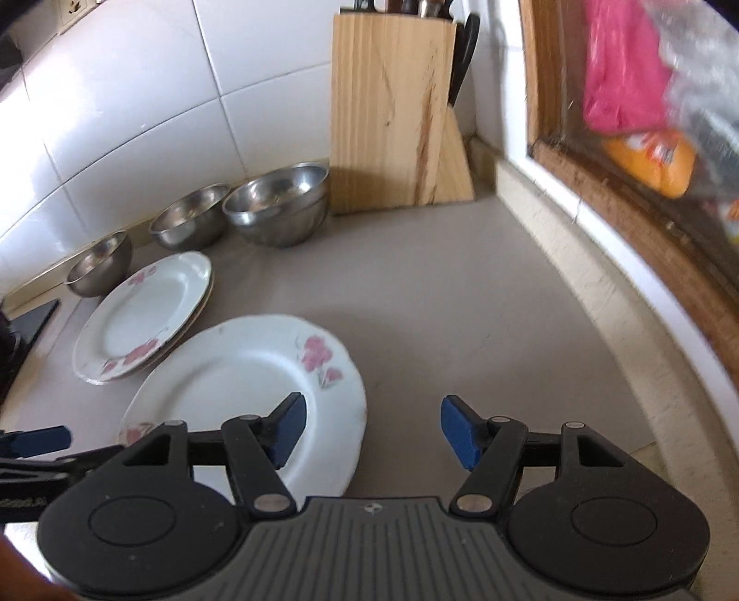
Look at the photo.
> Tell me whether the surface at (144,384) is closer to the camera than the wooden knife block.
Yes
